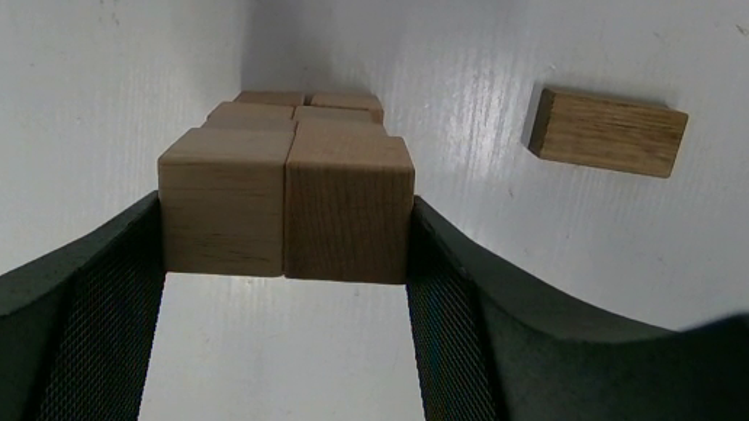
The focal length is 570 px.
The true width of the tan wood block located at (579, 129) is 3 centimetres.
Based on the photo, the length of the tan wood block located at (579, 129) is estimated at 6 centimetres.
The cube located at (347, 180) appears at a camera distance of 13 centimetres.
